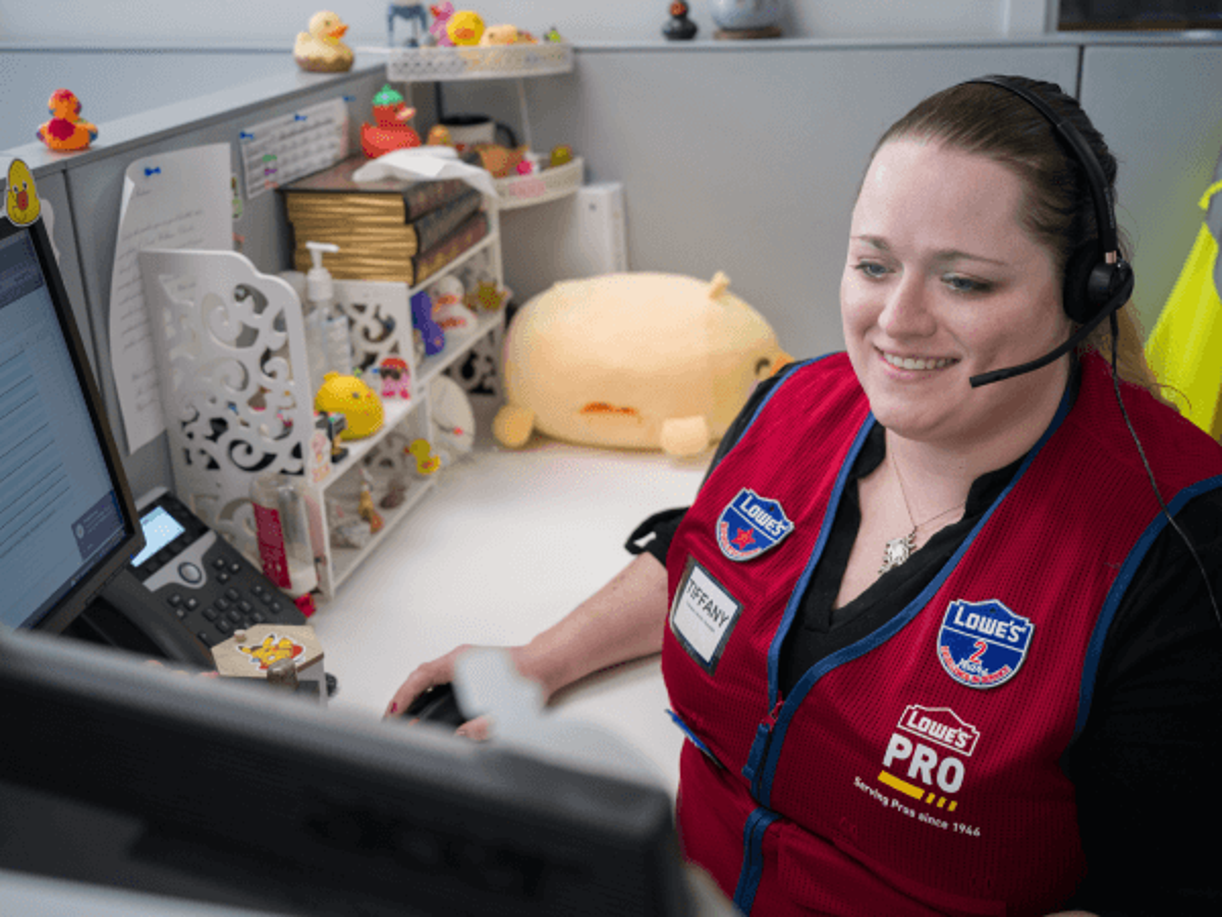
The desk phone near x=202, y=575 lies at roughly 5.0 feet from the camera.
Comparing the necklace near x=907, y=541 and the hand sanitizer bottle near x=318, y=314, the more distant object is the hand sanitizer bottle.
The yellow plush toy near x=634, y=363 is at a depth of 6.6 feet.
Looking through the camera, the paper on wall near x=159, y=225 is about 5.2 feet away.
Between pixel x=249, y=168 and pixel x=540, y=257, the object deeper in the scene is pixel x=540, y=257.
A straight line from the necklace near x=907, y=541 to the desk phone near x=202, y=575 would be 2.0 feet long.
